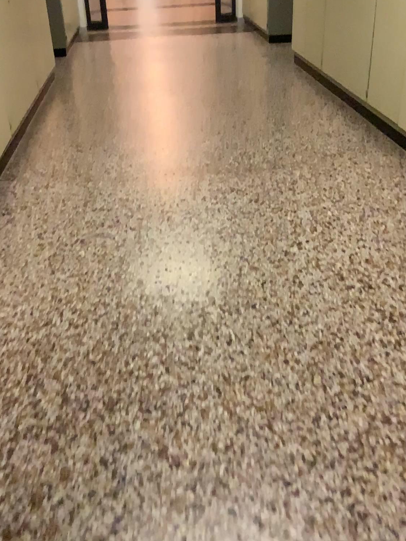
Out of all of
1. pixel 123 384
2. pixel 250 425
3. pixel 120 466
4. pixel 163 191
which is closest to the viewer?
pixel 120 466

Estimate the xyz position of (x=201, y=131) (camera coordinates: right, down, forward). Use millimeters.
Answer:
(-9, -1059, 4382)

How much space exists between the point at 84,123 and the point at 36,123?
42 cm

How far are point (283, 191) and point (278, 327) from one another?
132 centimetres

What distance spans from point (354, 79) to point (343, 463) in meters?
3.52

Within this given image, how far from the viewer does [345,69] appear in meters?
4.60

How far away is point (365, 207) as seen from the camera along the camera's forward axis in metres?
3.13

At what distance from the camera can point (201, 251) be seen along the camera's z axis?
2.78 metres

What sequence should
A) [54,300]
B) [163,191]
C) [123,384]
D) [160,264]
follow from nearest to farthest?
[123,384] → [54,300] → [160,264] → [163,191]

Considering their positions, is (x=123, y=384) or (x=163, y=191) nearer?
(x=123, y=384)

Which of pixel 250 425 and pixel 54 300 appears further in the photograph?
pixel 54 300

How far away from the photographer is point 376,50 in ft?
13.1

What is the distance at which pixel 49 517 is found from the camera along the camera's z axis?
1.56 m

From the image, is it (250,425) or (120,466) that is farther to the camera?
(250,425)

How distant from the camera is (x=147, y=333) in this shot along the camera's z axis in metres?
2.24

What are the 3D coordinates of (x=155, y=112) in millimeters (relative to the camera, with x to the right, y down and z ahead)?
(-399, -1329, 4825)

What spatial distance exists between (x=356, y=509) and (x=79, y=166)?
2915 millimetres

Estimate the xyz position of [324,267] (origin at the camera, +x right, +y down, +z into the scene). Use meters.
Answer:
(0.55, -0.01, 2.62)

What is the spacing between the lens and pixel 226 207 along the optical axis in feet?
10.5

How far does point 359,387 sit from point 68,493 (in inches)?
38.5

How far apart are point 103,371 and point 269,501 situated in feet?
2.48

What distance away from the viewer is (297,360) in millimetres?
2082

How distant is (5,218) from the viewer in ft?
10.4
